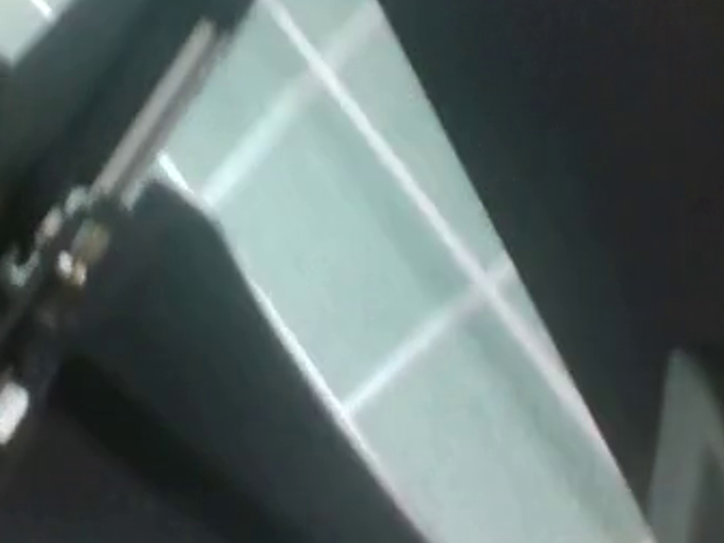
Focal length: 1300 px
Can you tell how far the surface at (x=104, y=9) is from the camera?
It's about 17.7 cm away.
I'd like to know the distance between the surface at (x=567, y=304) and the surface at (x=266, y=468).
It comes to 8.2 cm.
Give me the range from the camera to the surface at (x=567, y=304).
The depth is 22.3 cm.
Along the viewing direction, how far away is the surface at (x=647, y=369)?
Somewhere near 21.8 cm.
What's the camera depth reading for the surface at (x=175, y=330)?
16.0 cm.
